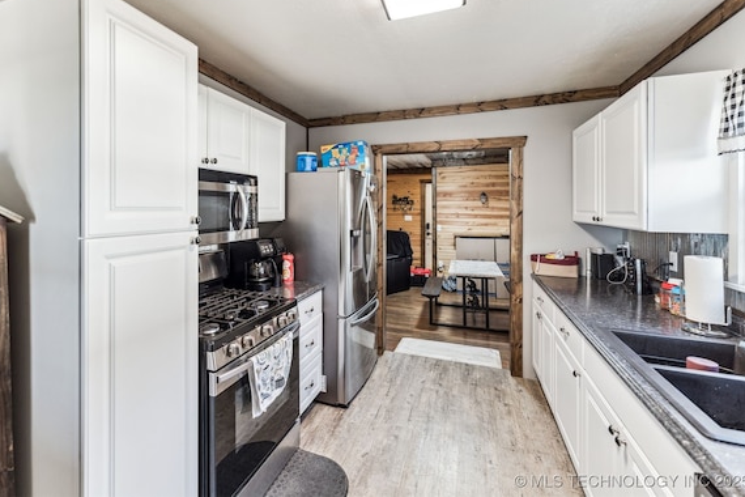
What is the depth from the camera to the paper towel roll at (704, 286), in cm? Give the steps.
Edge pixels: (703, 255), (704, 324)
Real size parallel to the image plane ≈ 32.0 cm
Apparent size = √((704 − 703)² + (324 − 255)²) = 69 px
Focal length ≈ 350 px
Depth = focal length × real size / apparent size = 350 × 32.0 / 69 = 162.3 cm
